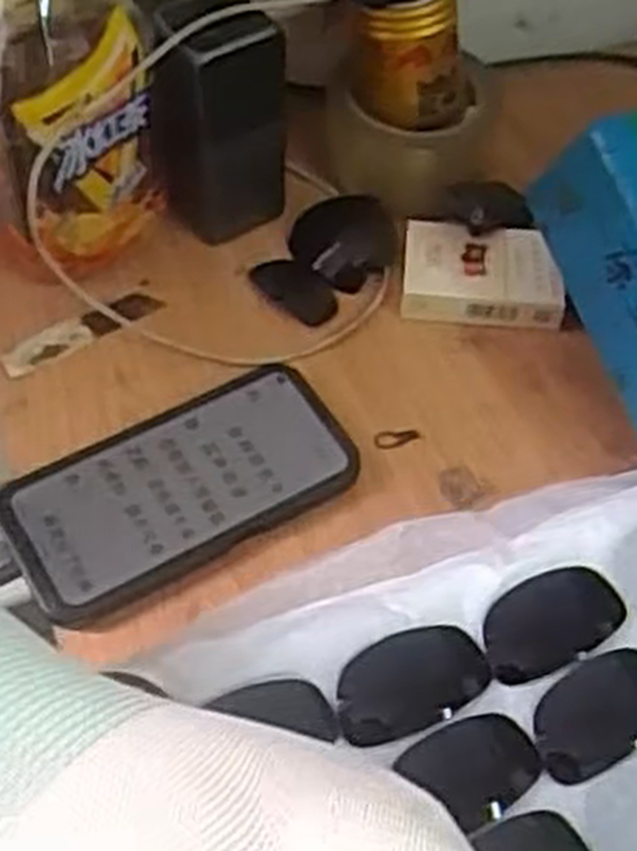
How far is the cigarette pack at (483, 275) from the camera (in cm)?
64.3
